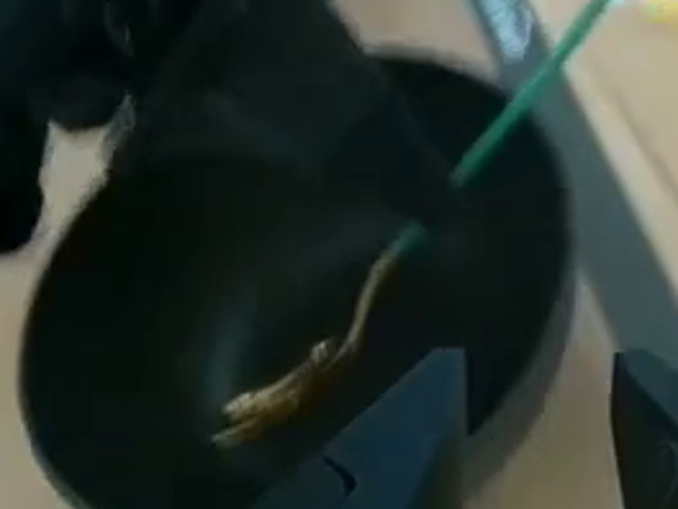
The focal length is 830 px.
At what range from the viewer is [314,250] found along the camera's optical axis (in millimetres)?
287

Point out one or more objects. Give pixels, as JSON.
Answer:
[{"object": "green handle", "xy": [538, 68]}]

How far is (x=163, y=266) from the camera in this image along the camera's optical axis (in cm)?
27.7

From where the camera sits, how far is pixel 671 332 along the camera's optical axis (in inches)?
9.72

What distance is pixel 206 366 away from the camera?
0.280 meters

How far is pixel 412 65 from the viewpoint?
24.7cm

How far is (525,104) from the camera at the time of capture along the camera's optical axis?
0.729 ft

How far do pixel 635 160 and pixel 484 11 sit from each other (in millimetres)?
117

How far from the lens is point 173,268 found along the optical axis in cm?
27.9

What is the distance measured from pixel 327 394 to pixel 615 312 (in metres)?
0.095

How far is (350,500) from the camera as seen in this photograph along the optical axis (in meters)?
0.067

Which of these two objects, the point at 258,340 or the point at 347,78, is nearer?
the point at 347,78

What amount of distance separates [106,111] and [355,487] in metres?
0.120

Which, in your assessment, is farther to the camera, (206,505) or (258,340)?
(258,340)

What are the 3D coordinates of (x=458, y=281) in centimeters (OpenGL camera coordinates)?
(3.8, -0.9, -26.2)

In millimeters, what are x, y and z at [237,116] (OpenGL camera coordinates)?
(-21, 29, -183)

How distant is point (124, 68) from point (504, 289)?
0.125 m

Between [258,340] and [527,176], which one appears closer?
[527,176]
